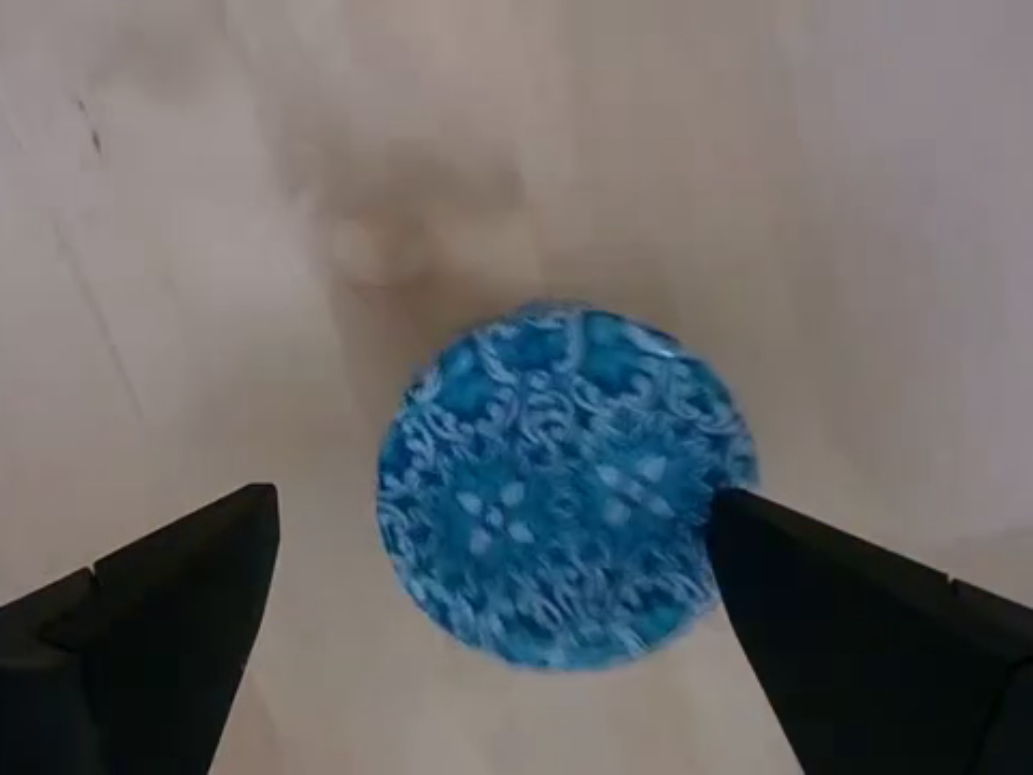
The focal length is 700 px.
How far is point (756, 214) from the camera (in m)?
0.14
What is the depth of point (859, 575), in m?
0.07
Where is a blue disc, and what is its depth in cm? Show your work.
Position in the image: (567, 483)
Endpoints: (505, 659), (617, 315)
Size in pixels = √((617 − 505)² + (659 − 315)²) = 362 px
True size ≈ 6.2 cm
Distance from the camera = focal length × true size ÷ size in pixels = 700 × 6.2 ÷ 362 = 12.0 cm
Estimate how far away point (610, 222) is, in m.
0.15
